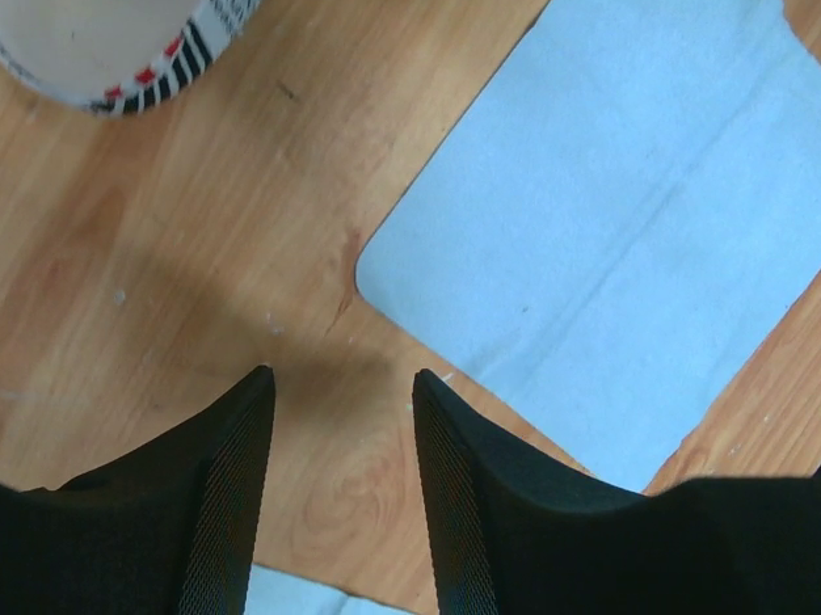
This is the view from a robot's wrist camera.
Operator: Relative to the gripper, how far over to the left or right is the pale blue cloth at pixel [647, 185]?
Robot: 9.0 cm to the right.
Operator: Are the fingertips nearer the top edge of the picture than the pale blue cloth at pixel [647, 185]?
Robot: No.
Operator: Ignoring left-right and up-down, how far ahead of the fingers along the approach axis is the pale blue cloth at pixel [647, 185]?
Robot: 5.5 cm.
